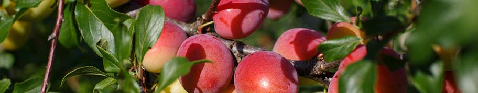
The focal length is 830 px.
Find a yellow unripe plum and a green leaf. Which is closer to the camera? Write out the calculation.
Yellow unripe plum: at (164, 47), depth ≈ 62.3 cm
Green leaf: at (148, 28), depth ≈ 56.5 cm
Depths: 56.5 < 62.3
Closer to the camera: green leaf
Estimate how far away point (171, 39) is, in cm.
62.7
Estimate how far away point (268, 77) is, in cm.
57.5
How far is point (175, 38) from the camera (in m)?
0.630
